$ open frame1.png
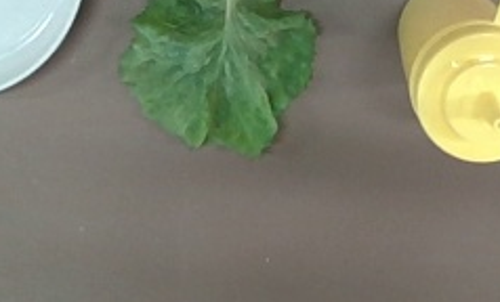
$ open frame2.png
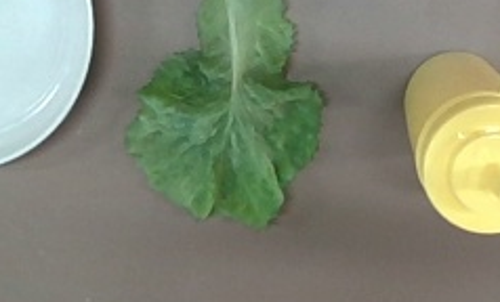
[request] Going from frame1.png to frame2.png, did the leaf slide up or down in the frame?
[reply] Down
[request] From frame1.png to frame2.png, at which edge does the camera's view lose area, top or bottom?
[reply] Bottom
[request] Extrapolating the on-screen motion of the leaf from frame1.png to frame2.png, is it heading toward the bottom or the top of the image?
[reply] The bottom
